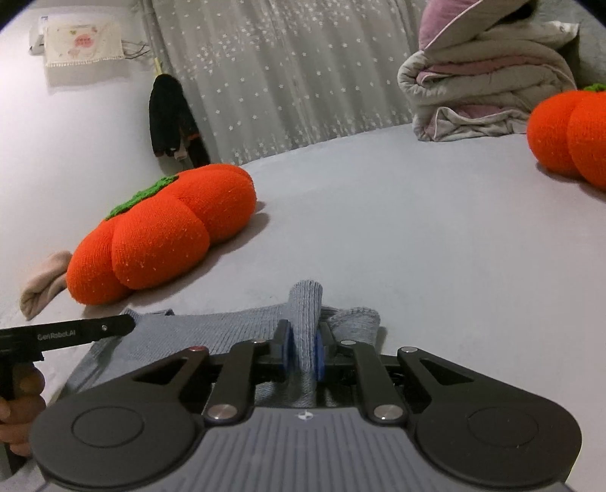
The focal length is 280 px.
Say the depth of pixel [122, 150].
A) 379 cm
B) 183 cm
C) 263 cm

B

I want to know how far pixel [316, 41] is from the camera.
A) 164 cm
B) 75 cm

A

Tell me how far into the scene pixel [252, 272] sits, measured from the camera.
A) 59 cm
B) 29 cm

B

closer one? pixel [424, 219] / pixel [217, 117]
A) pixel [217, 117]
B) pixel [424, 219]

B

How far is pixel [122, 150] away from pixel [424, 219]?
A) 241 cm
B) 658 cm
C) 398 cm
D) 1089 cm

A

